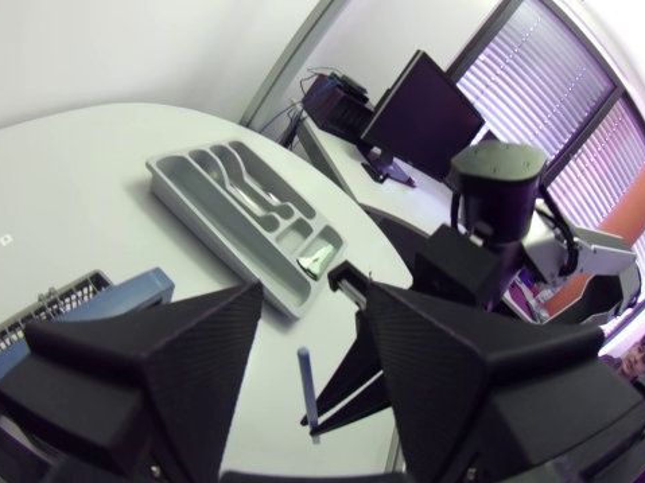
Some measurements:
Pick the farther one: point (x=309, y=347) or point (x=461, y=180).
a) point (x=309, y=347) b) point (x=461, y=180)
a) point (x=309, y=347)

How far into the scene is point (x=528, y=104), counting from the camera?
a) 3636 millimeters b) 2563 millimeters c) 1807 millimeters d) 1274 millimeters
c) 1807 millimeters

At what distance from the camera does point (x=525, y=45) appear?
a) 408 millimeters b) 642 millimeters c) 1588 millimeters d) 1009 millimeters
c) 1588 millimeters

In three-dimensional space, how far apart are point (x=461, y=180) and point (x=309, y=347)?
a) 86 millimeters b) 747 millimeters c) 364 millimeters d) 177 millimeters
c) 364 millimeters

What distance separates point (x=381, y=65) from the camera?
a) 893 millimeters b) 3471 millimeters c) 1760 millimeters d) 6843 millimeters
c) 1760 millimeters

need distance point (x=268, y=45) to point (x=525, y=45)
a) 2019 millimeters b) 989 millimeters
a) 2019 millimeters

